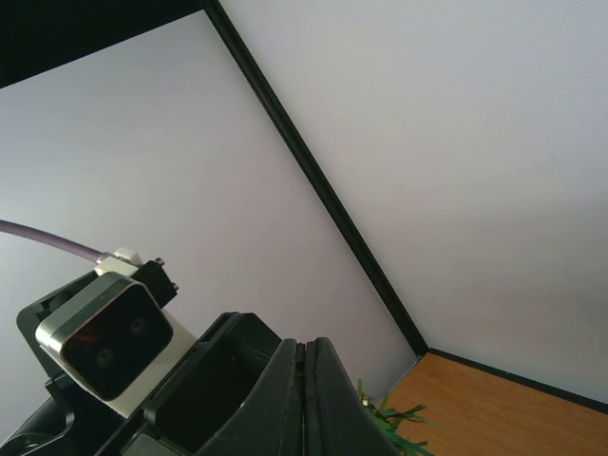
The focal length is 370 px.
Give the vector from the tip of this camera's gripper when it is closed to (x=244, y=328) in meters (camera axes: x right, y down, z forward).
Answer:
(-0.033, 0.022, 0.104)

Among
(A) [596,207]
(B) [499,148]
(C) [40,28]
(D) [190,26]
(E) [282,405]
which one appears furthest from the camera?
(D) [190,26]

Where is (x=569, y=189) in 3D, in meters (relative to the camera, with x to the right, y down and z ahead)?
(0.310, -0.043, 0.428)

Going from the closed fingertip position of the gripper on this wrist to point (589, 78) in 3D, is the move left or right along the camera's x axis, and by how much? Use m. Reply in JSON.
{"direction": "right", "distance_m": 0.273}

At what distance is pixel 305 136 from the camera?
81.7 cm

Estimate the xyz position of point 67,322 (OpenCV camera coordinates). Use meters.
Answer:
(-0.096, 0.039, 0.149)

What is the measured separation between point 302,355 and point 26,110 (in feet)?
2.52

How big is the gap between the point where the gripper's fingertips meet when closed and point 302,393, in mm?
24

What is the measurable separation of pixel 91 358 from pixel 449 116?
494mm

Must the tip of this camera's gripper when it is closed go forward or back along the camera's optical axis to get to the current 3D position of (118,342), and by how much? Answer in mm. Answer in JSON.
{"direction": "forward", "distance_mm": 64}

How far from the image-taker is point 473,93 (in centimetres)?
45.5

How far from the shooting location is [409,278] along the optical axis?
0.81 metres

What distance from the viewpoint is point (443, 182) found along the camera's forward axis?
22.72 inches

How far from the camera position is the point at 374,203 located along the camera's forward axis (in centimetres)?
75.5

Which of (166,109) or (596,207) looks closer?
(596,207)

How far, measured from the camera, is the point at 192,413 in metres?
0.18

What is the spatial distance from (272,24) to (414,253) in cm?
51.4

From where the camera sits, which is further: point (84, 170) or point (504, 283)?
point (84, 170)

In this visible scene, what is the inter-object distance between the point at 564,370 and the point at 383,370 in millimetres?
401

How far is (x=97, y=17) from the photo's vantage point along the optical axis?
702mm

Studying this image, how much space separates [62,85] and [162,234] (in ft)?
1.04

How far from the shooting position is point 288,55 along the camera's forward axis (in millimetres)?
701

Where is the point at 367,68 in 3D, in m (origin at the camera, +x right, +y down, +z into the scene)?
(0.097, -0.240, 0.566)

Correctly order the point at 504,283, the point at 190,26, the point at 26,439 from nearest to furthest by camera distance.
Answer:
the point at 26,439 → the point at 504,283 → the point at 190,26

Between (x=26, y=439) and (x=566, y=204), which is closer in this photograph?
(x=26, y=439)

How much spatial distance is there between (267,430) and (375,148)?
2.096 ft

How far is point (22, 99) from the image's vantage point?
635 mm
